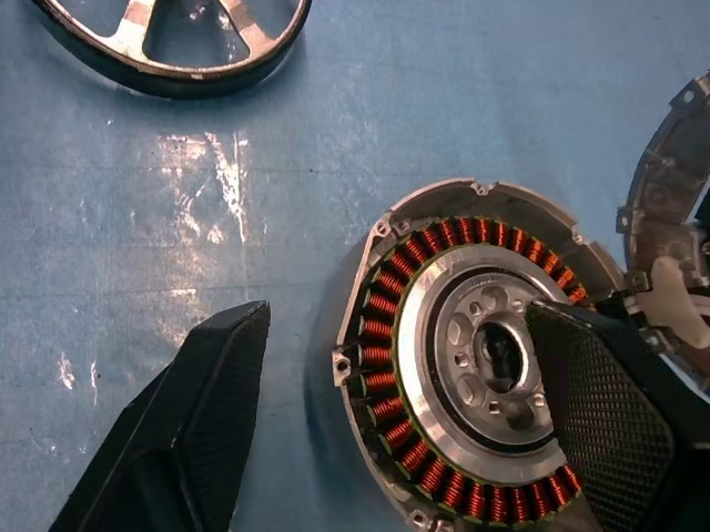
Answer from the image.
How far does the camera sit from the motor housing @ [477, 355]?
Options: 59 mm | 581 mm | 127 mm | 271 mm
127 mm
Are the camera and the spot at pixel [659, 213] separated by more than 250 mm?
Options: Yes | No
No
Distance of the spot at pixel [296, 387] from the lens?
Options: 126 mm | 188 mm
126 mm
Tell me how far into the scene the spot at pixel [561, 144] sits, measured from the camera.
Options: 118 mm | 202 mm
202 mm
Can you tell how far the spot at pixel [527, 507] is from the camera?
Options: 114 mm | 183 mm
114 mm
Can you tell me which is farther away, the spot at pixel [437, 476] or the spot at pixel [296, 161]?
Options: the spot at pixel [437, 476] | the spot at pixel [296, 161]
the spot at pixel [296, 161]
